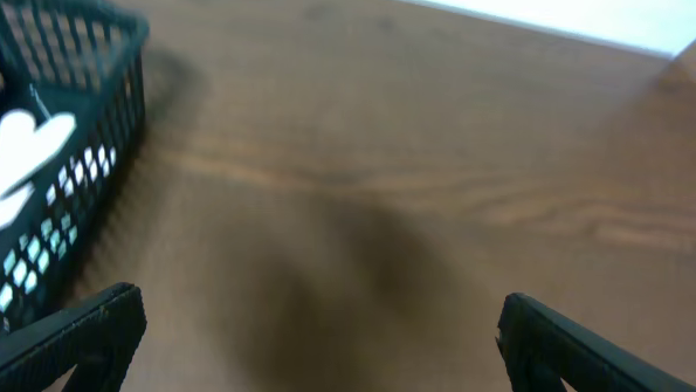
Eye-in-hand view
Operator: Looking at the image, how far left or right of the fingertips is the black container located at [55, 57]?
Robot: 204 mm to the left
Operator: Teleop check — nudging the hand 400 mm forward, would it still be short of the black container? Answer yes or no.
Robot: no
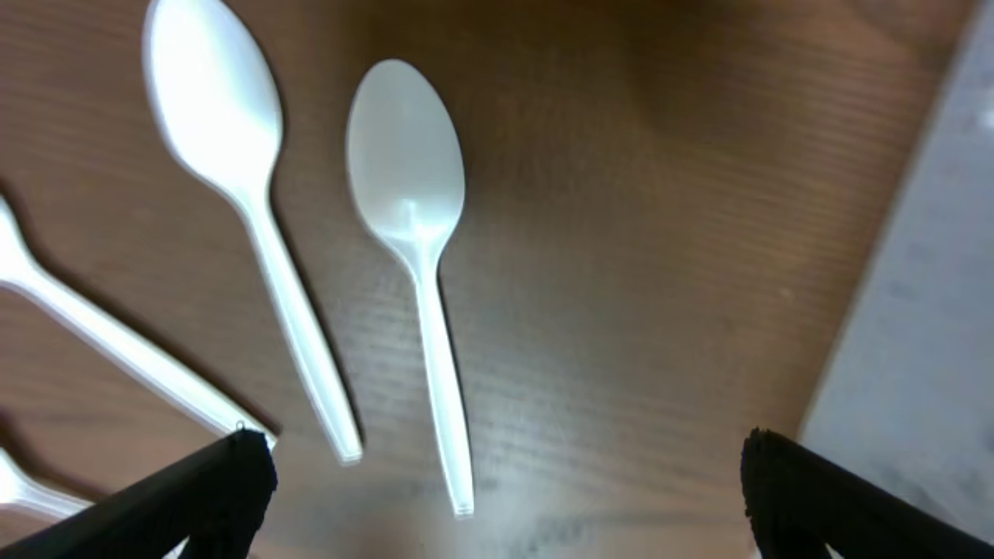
Operator: Looking at the image, how far left or right of the fingertips is the white spoon located at [118, 342]?
Robot: 138 mm to the left
Operator: Teleop check — nudging the hand 40 mm forward, would it still be short of the white spoon located at [118, 342]? Answer yes or no.
Robot: yes
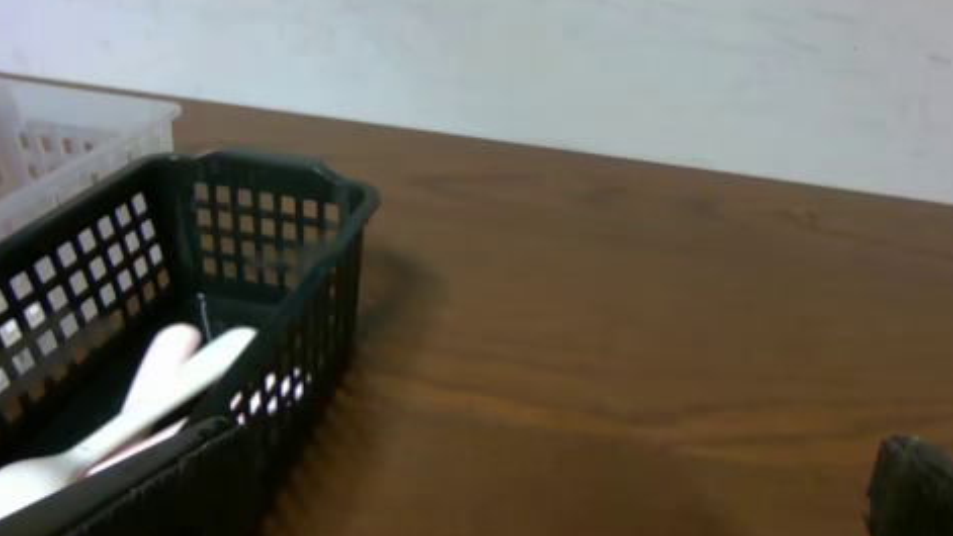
Operator: Looking at the image, how far left or right of the fingertips is the black container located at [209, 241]?
Robot: 198 mm to the left
Operator: Teleop check — nudging the hand 80 mm forward, would it still be short of the white spoon located at [25, 482]? Answer yes or no.
Robot: yes
